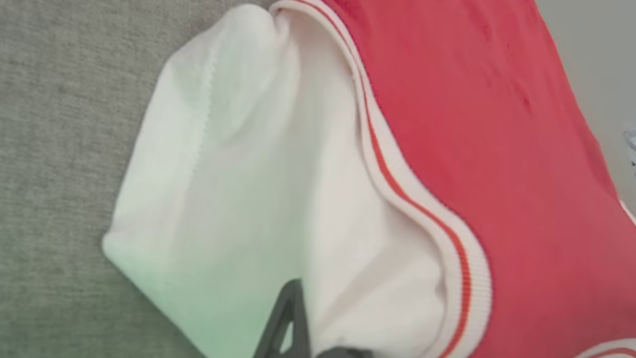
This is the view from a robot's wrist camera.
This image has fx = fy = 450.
Operator: what's the real distance point (110, 107) to point (347, 164)
Round it.
Robot: Around 3 inches
Operator: the depth at point (136, 246)? Round it.
Robot: Around 5 inches
Operator: At what distance from the camera does point (104, 306) appear? Round it.
Robot: Around 4 inches
Operator: Next, the distance between point (104, 306) and point (94, 212). Round it.
Robot: Around 1 inch
Operator: Let me know the depth of point (94, 212). Round it.
Robot: Around 5 inches
Operator: the depth at point (347, 164)? Round it.
Robot: Around 5 inches
Operator: the camera and point (352, 15) less than 10 inches apart? (yes/no)
Robot: Yes
